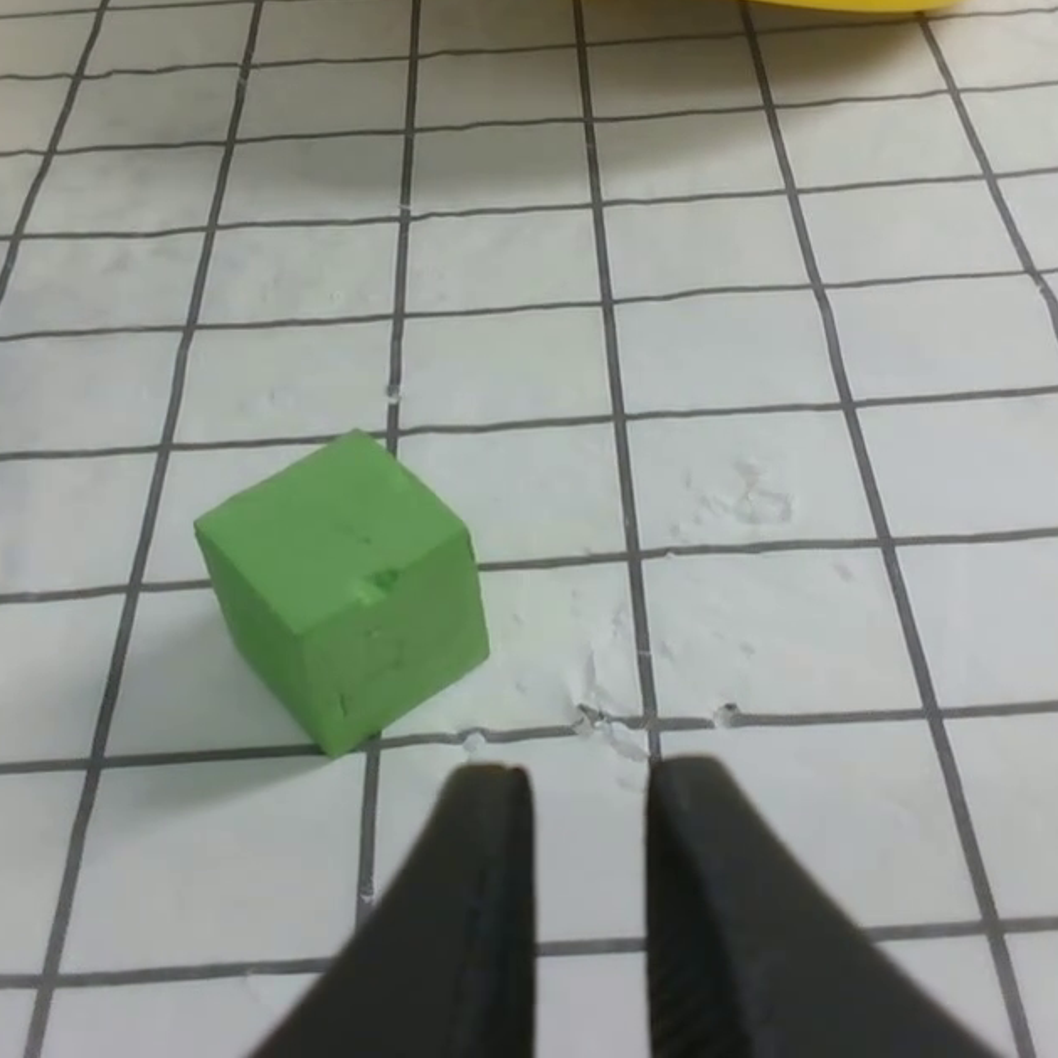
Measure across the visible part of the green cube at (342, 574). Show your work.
True span ≈ 4.4 cm
Opposite edges: (277, 475), (425, 700)
Span in pixels = √((425 - 277)² + (700 - 475)²) = 269 px
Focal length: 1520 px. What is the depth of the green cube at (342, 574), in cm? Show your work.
Depth = focal length × true span / span in pixels = 1520 × 4.4 / 269 = 24.9 cm
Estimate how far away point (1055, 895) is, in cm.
22.1
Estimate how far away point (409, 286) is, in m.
0.339
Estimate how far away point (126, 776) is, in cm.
25.0
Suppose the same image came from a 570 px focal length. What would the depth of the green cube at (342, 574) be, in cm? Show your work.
Depth = focal length × true span / span in pixels = 570 × 4.4 / 269 = 9.3 cm
